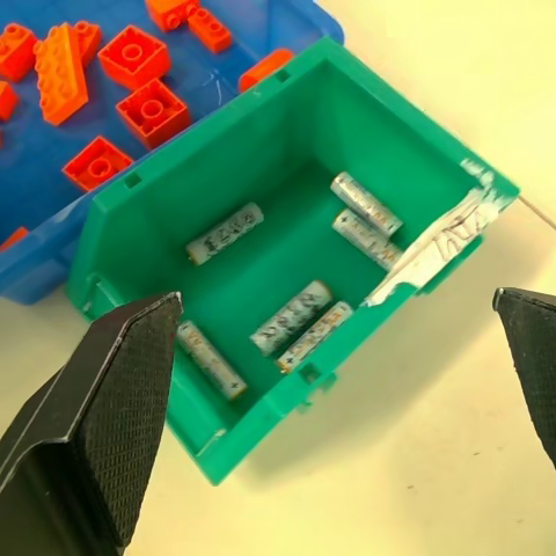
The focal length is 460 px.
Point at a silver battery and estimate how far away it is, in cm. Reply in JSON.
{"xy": [346, 188], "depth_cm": 26.8}
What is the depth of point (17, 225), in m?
0.265
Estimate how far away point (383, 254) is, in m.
0.262
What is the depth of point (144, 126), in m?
0.279
